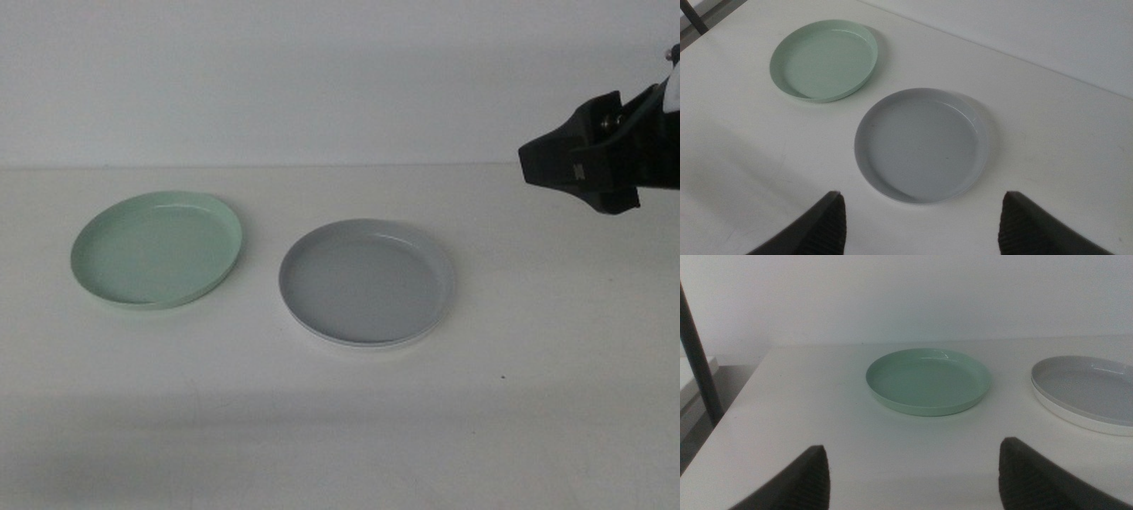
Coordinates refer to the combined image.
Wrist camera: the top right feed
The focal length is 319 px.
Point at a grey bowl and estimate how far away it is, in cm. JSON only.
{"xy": [921, 144], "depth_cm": 45.1}
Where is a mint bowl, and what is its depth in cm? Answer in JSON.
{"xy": [823, 60], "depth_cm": 56.3}
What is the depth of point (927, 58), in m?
0.54
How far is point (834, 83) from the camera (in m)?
0.53
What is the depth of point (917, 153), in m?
0.44
